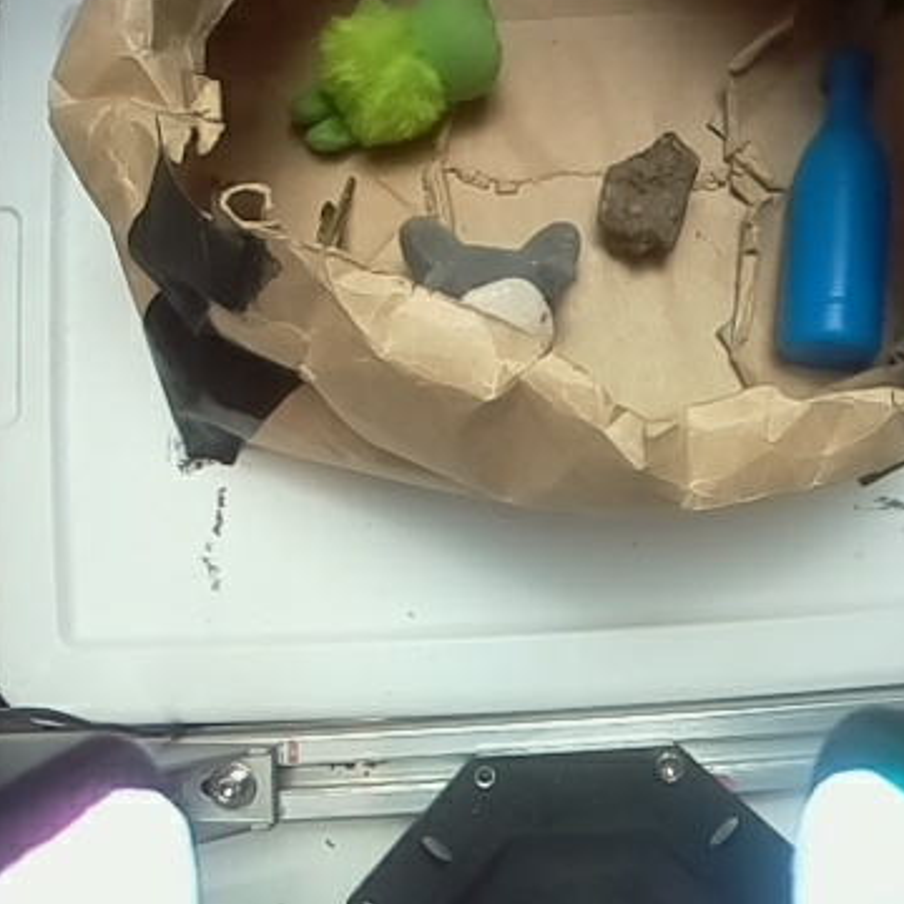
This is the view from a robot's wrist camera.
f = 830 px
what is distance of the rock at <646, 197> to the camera 27.6 centimeters
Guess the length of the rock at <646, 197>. 4.1 centimeters
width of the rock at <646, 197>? 2.9 centimeters
